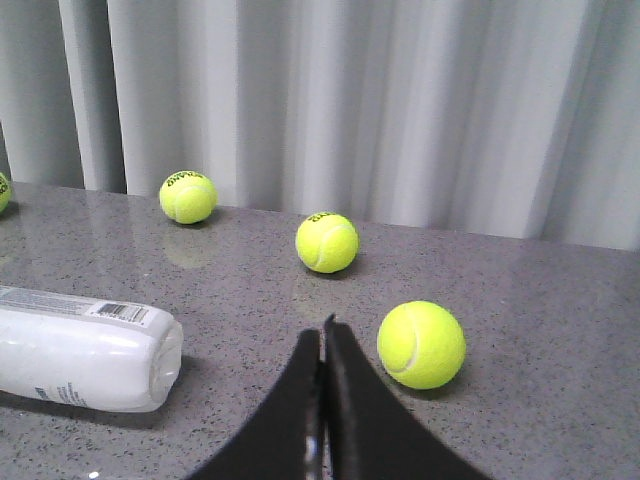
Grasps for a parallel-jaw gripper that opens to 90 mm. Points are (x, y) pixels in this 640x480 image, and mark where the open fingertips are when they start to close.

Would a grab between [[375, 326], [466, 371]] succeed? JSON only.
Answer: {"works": true}

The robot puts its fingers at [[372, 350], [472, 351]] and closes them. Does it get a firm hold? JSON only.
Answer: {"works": true}

